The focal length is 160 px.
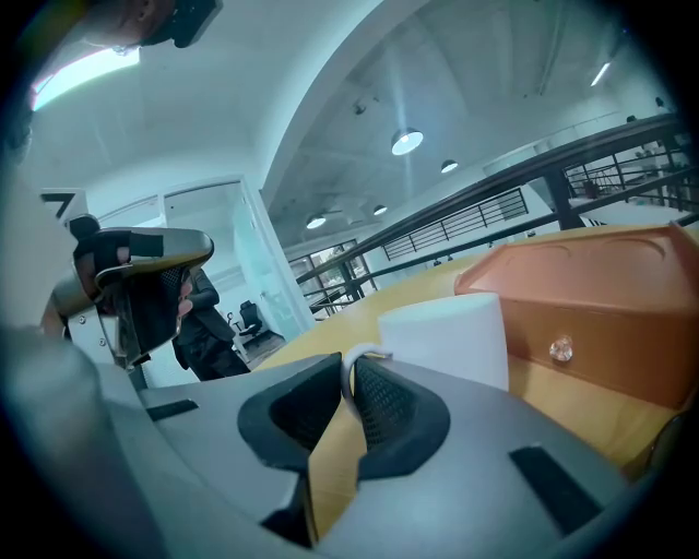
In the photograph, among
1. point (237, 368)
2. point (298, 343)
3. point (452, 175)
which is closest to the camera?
point (298, 343)

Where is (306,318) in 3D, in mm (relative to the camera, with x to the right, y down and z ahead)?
(-460, 445, 1681)

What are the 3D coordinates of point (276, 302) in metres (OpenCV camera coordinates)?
(-0.885, 0.325, 1.887)

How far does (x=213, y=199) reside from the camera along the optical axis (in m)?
1.355

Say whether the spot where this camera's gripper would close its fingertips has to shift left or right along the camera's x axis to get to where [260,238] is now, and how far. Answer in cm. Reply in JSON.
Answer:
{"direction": "left", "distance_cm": 92.3}

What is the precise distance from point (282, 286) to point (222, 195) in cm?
120.8

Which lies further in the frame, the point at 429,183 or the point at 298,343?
the point at 429,183

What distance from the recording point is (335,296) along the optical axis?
5541mm

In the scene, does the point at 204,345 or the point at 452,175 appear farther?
the point at 452,175

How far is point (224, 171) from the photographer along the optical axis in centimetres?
140.9

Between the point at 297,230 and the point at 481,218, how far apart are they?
5.732 meters

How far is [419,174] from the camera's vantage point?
4.648 metres

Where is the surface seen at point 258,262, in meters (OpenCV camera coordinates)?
(-1.109, -0.165, 1.844)

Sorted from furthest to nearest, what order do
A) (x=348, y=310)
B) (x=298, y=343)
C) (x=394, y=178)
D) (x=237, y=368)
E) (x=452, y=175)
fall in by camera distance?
1. (x=394, y=178)
2. (x=452, y=175)
3. (x=237, y=368)
4. (x=348, y=310)
5. (x=298, y=343)

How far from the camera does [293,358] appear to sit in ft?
1.142

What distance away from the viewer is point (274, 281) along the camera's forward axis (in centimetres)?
167.0

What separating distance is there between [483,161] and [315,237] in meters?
5.693

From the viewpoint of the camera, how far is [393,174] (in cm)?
483.7

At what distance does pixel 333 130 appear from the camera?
8.250 ft

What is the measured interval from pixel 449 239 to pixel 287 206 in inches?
210.38

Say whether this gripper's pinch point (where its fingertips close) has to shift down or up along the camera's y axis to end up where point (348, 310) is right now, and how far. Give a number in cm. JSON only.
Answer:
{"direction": "down", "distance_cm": 6.2}

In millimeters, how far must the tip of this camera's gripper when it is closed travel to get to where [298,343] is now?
377

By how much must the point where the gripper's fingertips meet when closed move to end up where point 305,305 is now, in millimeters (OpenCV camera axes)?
(-468, 255, 1597)

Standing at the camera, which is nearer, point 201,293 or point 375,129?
point 201,293

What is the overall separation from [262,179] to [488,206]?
566.1 centimetres

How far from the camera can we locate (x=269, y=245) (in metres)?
1.601

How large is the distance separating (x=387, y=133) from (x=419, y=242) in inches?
157.81
